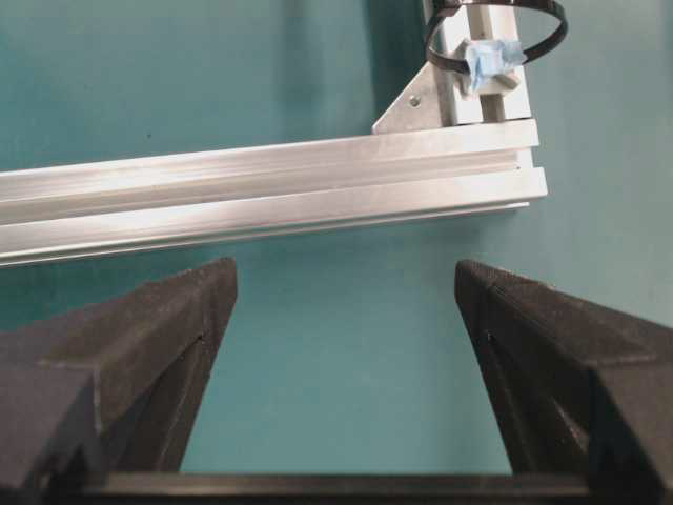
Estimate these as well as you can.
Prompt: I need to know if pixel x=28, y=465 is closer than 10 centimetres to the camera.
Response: yes

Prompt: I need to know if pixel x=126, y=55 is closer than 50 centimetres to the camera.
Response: yes

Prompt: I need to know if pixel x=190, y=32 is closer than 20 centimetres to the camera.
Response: no

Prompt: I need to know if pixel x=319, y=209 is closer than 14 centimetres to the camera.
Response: no

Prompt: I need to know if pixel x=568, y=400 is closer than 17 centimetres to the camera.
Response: yes

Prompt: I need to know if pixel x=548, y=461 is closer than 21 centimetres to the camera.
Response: yes

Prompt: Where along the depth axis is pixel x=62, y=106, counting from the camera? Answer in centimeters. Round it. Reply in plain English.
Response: In this image, the depth of pixel x=62, y=106 is roughly 26 centimetres.

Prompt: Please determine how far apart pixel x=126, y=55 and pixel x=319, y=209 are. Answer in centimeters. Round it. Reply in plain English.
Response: The distance of pixel x=126, y=55 from pixel x=319, y=209 is about 11 centimetres.

